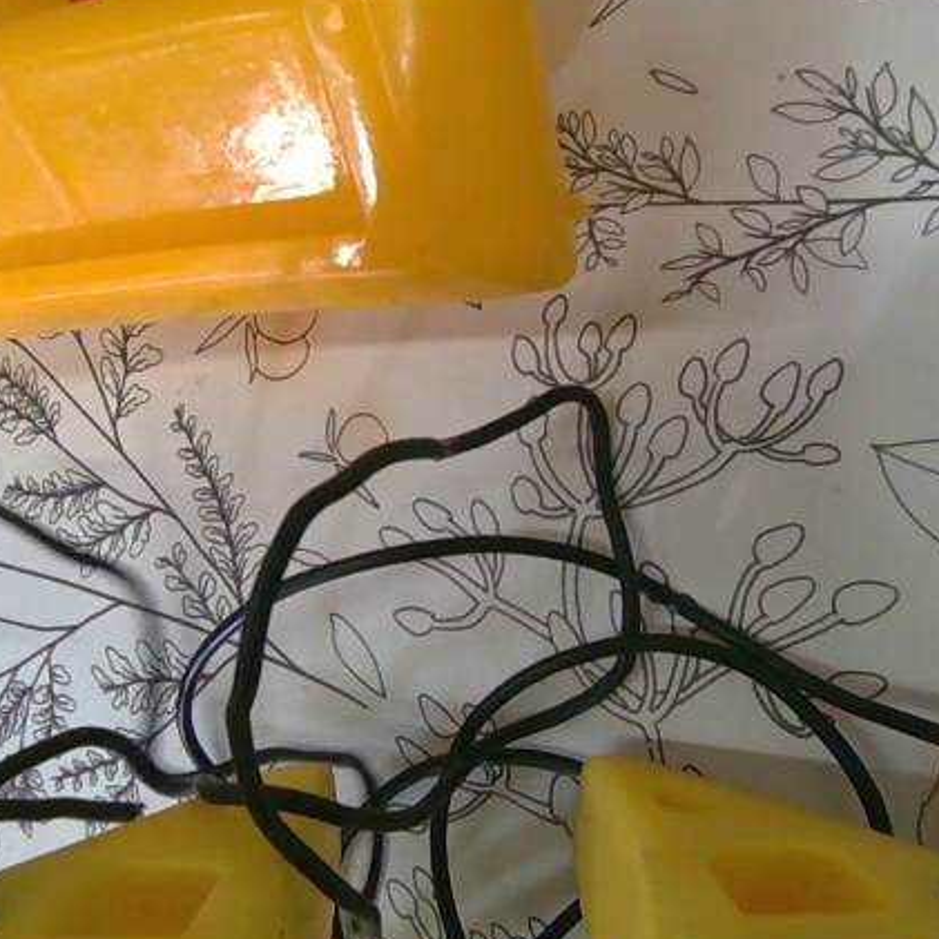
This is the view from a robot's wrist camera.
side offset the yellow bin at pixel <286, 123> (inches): left 0.5
